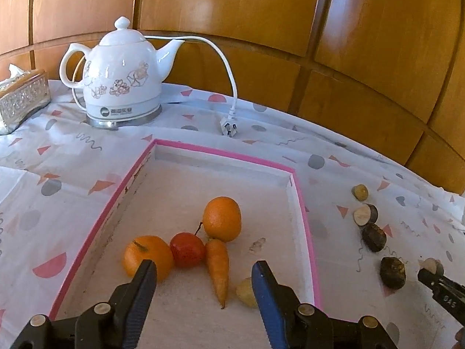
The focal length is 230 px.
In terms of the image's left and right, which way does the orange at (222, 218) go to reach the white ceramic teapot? Left
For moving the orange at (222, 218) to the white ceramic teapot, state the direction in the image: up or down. Up
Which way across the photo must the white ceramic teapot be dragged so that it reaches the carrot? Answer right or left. Right
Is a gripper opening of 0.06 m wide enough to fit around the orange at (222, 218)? Yes
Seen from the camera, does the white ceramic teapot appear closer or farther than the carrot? Farther
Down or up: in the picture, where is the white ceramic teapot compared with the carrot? Up
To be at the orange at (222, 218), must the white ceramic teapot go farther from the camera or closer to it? Closer
